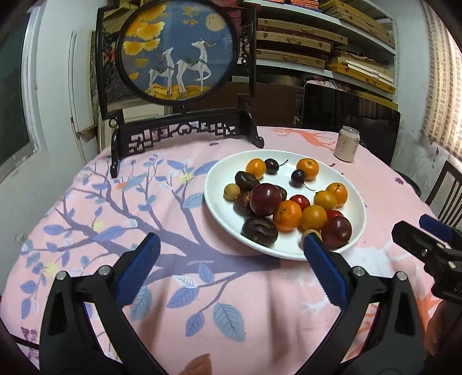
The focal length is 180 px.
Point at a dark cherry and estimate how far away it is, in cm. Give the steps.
Location: (297, 178)
Edges: (298, 169), (298, 187)
Span in pixels = 187 - 169 = 18 px
True span ≈ 3.1 cm
Distance from the camera = focal length × true span / span in pixels = 180 × 3.1 / 18 = 31.0 cm
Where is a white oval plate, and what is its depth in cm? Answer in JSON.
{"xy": [286, 247], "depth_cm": 19.4}
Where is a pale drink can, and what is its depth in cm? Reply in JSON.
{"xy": [348, 136], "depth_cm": 38.5}
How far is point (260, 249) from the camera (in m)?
0.163
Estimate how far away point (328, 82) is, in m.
1.002
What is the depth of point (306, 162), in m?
0.312
